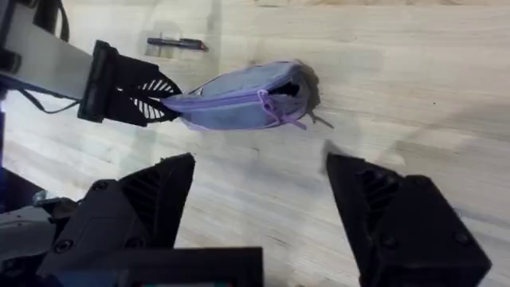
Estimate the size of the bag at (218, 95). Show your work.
Actual span ≈ 18.7 cm
Endpoints: (170, 96), (309, 95)
Span in the image = √((309 − 170)² + (96 − 95)²) = 139 px
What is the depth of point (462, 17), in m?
0.314
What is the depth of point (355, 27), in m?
0.368
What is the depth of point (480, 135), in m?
0.310
